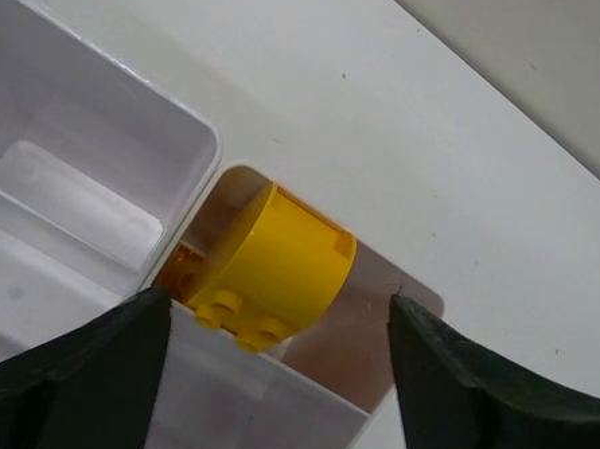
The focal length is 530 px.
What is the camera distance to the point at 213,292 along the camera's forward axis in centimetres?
16.7

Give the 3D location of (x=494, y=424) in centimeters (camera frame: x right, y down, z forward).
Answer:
(2.6, 2.6, 6.9)

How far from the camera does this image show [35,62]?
18.0 cm

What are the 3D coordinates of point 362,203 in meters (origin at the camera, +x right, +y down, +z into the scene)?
(0.040, -0.013, 0.338)

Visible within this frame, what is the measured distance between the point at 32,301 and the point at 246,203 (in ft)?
0.446

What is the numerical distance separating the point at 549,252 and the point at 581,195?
6.0 centimetres

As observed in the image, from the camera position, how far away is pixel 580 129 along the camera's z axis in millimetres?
395

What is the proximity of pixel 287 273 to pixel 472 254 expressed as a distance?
9.37 inches

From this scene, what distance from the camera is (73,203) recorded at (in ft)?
0.887

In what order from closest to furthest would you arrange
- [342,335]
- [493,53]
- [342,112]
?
[342,335] < [342,112] < [493,53]

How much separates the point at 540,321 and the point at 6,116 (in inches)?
13.95

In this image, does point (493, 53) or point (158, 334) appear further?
point (493, 53)

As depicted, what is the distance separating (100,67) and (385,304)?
13.7cm

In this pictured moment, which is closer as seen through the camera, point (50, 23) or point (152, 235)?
point (50, 23)

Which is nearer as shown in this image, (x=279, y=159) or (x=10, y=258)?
(x=10, y=258)

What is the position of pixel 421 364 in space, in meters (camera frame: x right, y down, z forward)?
(0.025, 0.029, 0.107)

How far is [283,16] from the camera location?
1.119 ft

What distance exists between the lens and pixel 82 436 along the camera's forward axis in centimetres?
9.1

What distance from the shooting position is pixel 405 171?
13.95 inches

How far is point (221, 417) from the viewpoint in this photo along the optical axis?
0.918 ft

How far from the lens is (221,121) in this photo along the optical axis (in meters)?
0.313

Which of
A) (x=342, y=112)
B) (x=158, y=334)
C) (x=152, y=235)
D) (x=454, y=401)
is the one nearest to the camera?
(x=454, y=401)

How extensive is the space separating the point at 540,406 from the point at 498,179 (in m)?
0.336
